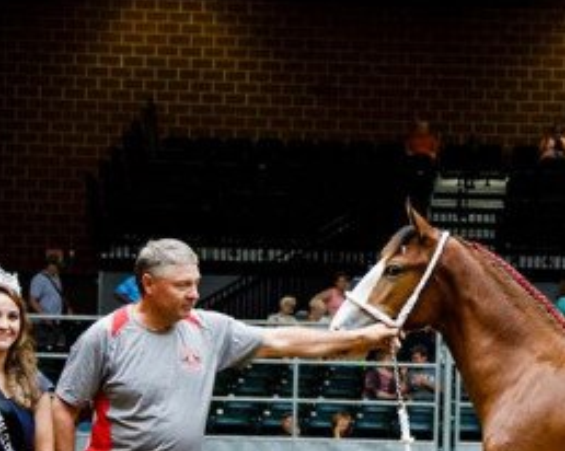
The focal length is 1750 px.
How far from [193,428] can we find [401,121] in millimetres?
21498

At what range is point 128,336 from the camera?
636cm

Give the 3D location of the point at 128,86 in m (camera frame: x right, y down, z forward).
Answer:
(-2.42, -2.18, 28.00)

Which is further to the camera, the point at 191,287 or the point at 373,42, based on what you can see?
the point at 373,42

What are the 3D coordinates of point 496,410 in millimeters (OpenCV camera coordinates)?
(811, 704, 6608)

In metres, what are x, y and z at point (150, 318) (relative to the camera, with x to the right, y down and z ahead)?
(-0.48, 0.34, 6.40)

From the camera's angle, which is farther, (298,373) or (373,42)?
(373,42)

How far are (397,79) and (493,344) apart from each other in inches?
830

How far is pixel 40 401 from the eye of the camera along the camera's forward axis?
20.4 feet

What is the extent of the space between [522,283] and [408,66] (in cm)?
2103

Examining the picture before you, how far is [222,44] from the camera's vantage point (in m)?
27.9

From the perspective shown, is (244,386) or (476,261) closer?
(476,261)

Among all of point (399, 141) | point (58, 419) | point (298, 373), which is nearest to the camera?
point (58, 419)

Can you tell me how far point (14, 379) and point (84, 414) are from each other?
0.42 metres

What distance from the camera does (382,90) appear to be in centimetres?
2765

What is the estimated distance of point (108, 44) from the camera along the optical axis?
28.1 metres

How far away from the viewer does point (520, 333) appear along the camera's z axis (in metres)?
6.73

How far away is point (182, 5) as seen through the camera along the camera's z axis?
1103 inches

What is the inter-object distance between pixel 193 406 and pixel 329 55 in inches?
856

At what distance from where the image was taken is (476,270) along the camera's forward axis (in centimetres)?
684

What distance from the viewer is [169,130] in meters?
27.8

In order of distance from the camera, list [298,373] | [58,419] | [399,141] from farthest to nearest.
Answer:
[399,141]
[298,373]
[58,419]

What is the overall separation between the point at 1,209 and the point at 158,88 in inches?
122
